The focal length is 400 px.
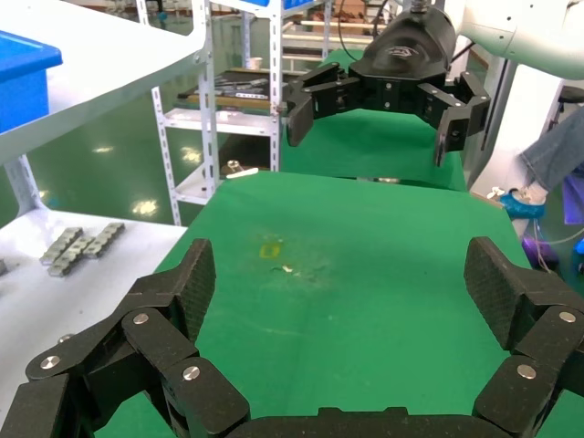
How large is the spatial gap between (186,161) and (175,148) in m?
0.231

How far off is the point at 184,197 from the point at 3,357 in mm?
1135

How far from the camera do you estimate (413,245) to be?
69.1cm

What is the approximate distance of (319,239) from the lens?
2.290 feet

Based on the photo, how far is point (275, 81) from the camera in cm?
138.2

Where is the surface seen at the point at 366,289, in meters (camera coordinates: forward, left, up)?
(0.591, -0.112, -0.106)

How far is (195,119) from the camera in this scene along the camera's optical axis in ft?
5.135

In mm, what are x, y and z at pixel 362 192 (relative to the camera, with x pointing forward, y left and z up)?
(854, -153, 56)

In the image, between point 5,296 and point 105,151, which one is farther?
point 105,151

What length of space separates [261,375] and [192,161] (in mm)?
2366

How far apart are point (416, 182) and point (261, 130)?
629 mm

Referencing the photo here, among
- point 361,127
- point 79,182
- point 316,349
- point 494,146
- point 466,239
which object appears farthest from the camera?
point 79,182

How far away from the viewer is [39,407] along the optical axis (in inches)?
3.27

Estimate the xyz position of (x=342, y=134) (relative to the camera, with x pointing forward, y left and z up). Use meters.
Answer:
(1.413, -0.182, 0.301)

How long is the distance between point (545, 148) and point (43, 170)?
2.897 m

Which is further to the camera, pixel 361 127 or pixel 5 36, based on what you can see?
pixel 361 127

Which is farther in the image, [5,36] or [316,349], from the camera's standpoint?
[316,349]

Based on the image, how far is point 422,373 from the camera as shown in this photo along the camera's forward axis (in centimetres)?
46.9

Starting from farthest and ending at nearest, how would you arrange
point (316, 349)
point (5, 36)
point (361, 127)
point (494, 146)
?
point (494, 146), point (361, 127), point (316, 349), point (5, 36)

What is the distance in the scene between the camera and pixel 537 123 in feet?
5.673

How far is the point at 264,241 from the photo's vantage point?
69.0 cm

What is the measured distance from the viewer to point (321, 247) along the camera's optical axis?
67.7 cm

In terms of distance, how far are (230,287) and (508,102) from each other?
1681 mm
